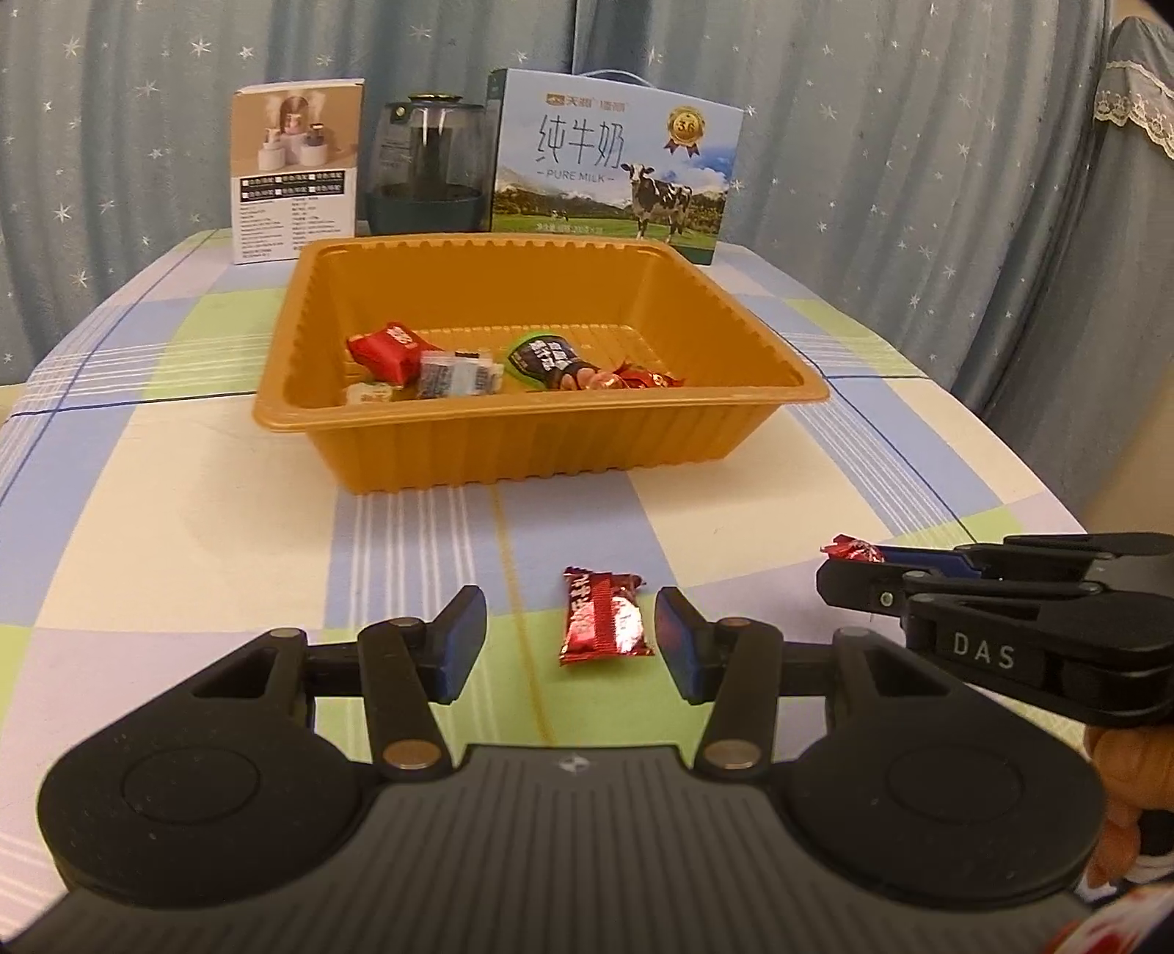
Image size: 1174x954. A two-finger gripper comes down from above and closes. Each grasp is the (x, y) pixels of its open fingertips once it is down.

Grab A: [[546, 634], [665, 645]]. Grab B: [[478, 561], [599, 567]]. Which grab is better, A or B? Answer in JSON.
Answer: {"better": "A", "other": "slips"}

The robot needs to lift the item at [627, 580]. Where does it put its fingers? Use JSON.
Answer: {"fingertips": [[536, 612], [661, 626]]}

